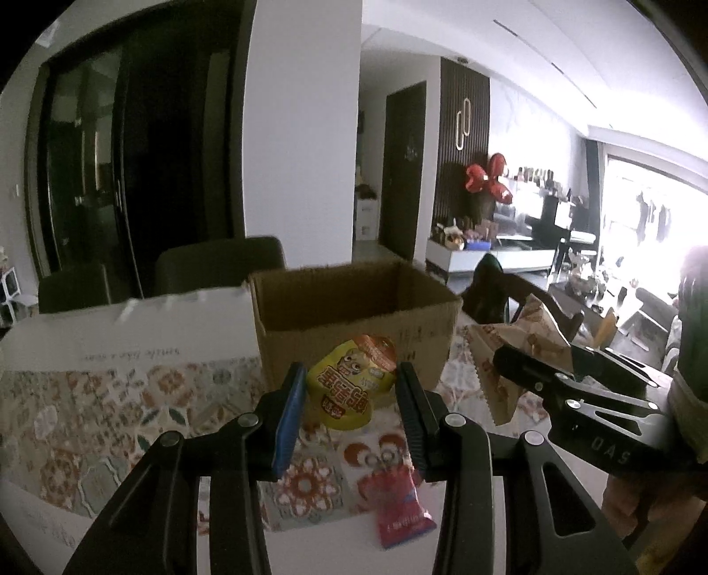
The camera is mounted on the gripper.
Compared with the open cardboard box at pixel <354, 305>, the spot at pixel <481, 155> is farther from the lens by 187.9 centimetres.
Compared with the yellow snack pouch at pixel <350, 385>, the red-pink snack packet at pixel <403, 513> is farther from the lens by 8.5 centimetres.
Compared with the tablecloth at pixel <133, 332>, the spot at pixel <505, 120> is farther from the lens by 173.8 centimetres.
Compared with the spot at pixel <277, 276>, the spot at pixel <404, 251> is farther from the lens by 277.0 centimetres.
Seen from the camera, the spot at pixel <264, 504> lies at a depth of 21.0 centimetres.
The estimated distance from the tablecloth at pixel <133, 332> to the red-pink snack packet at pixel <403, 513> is 58.6 centimetres.
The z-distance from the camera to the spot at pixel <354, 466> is 26.2 centimetres.
